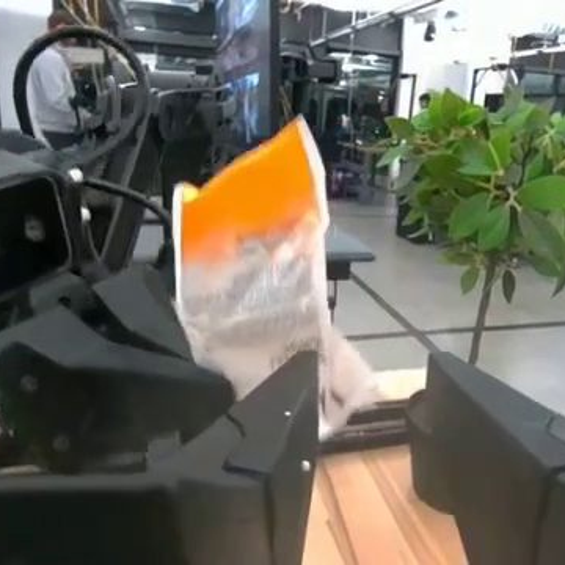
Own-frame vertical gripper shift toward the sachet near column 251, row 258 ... up
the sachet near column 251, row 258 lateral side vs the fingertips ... left
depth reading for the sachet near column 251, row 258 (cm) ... 12.8
